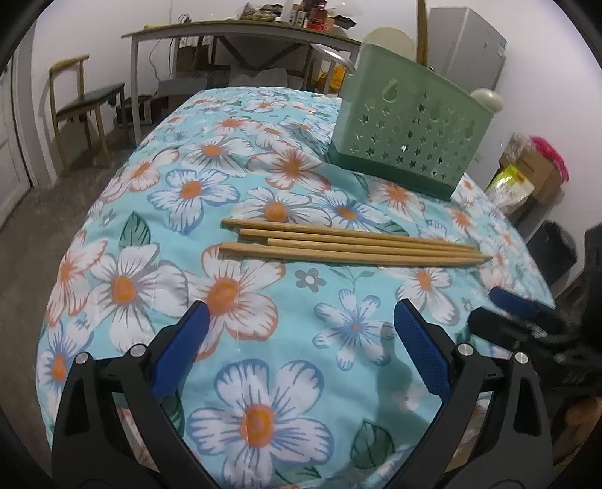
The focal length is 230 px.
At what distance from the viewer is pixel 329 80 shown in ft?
4.369

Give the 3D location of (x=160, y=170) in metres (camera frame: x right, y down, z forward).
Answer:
(-0.116, -0.056, 0.157)

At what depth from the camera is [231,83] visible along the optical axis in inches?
43.79

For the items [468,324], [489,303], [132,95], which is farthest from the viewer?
[132,95]

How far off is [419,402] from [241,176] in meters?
0.200

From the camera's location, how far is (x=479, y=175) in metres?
1.709

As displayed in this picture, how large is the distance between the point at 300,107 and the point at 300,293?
0.344 meters

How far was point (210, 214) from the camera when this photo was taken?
5.64 inches

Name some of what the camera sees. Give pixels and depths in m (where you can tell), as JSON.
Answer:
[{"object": "green perforated utensil holder", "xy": [409, 127], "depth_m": 0.202}, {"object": "fridge", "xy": [470, 41]}, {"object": "cluttered side table", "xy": [240, 29]}, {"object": "wooden chair", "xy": [87, 101]}]

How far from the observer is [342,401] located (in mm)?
88

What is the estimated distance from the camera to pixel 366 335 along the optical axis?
0.112m

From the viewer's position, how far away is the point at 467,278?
0.542 ft

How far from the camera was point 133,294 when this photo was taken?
96 mm

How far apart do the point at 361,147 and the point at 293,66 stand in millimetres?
1890

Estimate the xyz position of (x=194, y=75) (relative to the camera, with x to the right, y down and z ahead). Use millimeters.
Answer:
(-630, -957, 988)

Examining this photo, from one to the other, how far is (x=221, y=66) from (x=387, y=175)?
2.060 metres

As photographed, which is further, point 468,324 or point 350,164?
point 350,164

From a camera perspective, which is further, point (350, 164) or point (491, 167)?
point (491, 167)
